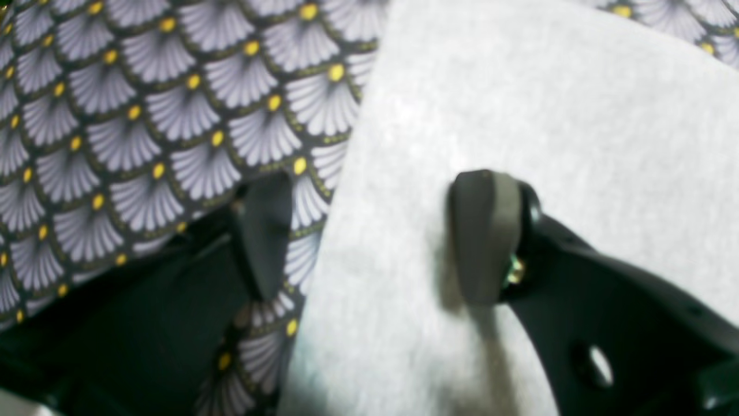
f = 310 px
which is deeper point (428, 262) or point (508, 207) Point (428, 262)
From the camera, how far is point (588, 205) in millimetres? 121 millimetres
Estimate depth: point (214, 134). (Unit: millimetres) 133 millimetres
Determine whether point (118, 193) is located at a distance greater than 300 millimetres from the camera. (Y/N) N
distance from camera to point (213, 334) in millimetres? 76 millimetres
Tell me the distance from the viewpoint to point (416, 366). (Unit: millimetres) 121 millimetres
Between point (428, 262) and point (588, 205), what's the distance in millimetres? 65 millimetres
